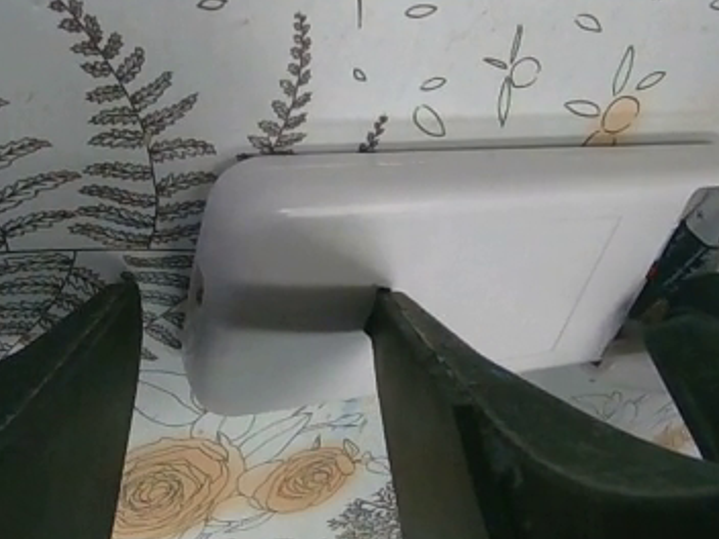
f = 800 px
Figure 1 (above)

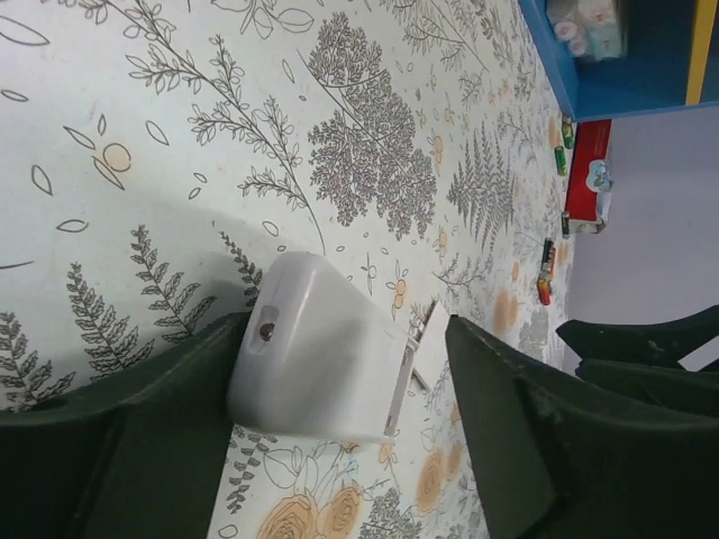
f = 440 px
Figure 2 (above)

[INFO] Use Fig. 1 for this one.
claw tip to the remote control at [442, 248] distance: 3.6 centimetres.
